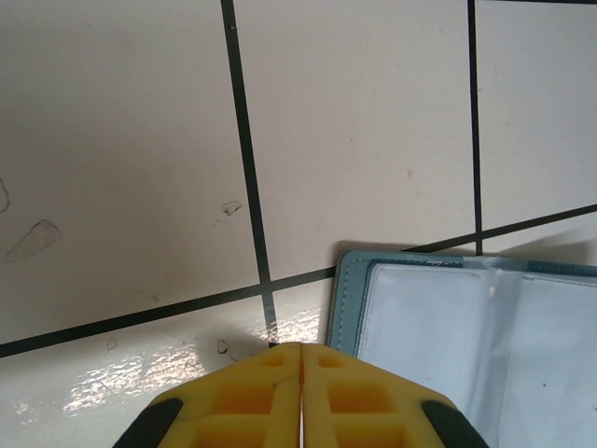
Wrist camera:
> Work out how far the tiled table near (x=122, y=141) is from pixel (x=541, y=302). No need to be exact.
About 0.18 meters apart.
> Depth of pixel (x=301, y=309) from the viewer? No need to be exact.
Looks like 0.14 meters.
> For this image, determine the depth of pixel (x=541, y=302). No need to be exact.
It's about 0.17 meters away.
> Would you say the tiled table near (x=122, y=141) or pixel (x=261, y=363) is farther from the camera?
Farther: the tiled table near (x=122, y=141)
